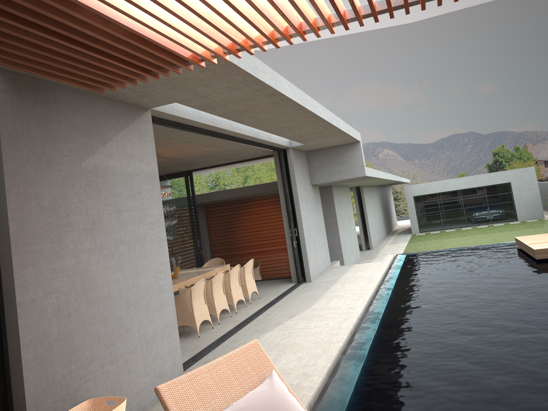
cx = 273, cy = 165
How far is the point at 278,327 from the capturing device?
7.38 m

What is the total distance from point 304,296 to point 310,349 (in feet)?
11.8

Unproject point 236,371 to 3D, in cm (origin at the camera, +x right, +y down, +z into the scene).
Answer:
(-19, 104, 238)

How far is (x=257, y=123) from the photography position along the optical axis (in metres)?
7.81

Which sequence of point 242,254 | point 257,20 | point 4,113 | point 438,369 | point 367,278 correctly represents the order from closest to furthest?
point 257,20 < point 4,113 < point 438,369 < point 367,278 < point 242,254

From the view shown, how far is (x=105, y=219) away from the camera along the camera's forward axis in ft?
15.4

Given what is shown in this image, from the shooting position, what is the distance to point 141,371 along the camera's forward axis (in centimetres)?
482

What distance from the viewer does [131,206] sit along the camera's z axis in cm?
514

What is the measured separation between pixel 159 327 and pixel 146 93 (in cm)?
258

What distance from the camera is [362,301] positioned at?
8.35 m

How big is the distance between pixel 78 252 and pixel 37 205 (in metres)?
0.60

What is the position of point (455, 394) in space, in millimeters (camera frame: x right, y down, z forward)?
(1588, 2002, 4147)

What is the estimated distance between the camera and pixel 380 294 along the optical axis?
878cm

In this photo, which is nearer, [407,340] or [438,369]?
[438,369]

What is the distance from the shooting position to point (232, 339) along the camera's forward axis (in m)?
7.08

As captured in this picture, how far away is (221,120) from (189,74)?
3.10 metres

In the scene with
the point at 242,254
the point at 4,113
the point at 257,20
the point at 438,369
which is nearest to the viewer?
the point at 257,20

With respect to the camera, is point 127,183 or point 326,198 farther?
point 326,198

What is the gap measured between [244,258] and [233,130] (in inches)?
365

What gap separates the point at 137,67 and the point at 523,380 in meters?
4.30

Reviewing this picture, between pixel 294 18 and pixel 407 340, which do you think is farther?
pixel 407 340

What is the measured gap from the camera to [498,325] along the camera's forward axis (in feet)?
19.3

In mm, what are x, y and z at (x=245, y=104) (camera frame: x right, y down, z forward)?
(-383, -826, 6330)
